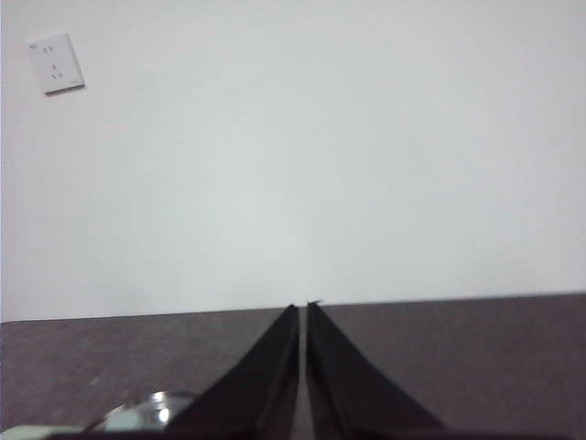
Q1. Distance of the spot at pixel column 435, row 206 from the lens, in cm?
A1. 70.9

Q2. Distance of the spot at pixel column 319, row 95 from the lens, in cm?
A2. 68.9

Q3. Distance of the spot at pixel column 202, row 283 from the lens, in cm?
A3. 84.4

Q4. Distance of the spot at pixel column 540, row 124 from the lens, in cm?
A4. 64.2

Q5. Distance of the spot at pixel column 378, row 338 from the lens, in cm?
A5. 67.5

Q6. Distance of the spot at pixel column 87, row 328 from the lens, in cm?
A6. 87.4

